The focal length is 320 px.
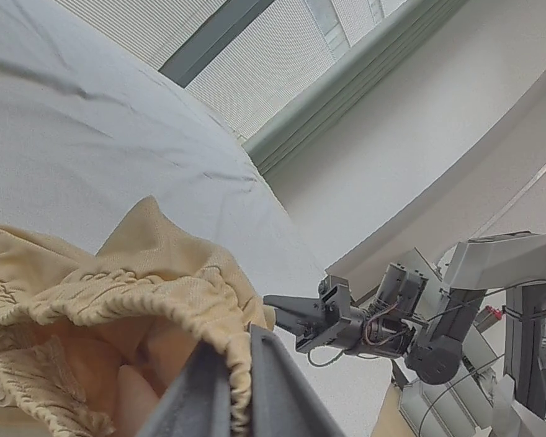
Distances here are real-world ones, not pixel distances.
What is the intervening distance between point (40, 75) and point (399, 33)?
2.044m

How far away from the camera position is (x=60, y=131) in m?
0.442

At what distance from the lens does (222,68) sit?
1.494 m

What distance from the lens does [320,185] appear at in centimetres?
217.6

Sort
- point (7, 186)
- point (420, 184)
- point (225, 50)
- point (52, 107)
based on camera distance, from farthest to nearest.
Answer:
1. point (420, 184)
2. point (225, 50)
3. point (52, 107)
4. point (7, 186)

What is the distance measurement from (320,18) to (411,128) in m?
0.927

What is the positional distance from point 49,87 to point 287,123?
155.8 centimetres

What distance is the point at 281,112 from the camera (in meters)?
1.899

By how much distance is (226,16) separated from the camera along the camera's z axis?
1.277 m

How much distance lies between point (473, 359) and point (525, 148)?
66.61 inches

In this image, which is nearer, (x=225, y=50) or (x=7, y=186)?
(x=7, y=186)

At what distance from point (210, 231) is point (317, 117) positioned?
1555 millimetres

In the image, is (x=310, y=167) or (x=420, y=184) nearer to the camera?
(x=420, y=184)

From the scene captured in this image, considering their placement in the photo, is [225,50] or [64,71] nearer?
[64,71]

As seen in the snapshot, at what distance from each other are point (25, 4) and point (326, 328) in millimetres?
977

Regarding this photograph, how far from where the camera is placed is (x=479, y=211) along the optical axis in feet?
7.918

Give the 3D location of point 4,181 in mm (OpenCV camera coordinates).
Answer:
(-317, -32, 302)

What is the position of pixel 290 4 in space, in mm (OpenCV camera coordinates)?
(109, -1053, 1378)

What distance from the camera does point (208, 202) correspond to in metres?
0.789

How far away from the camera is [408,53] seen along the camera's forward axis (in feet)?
6.534

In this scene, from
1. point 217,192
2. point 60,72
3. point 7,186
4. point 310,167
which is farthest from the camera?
point 310,167

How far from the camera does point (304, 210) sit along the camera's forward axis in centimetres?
219.8

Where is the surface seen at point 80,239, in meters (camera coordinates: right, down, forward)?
(-0.241, 0.034, 0.365)
